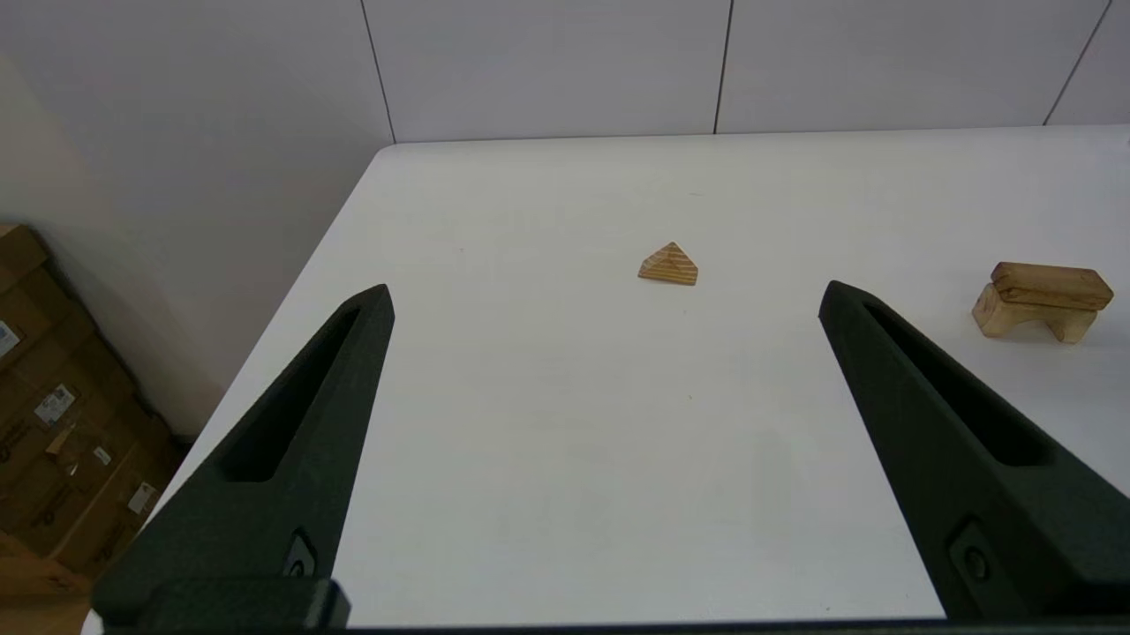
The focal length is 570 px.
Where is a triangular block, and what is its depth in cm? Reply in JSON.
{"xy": [670, 265], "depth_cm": 48.0}
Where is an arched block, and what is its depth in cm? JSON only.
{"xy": [1003, 317], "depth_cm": 40.3}
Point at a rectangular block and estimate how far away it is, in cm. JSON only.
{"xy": [1050, 286], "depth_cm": 38.8}
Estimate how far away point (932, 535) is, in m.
0.085
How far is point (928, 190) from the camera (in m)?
0.580
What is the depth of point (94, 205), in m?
0.844
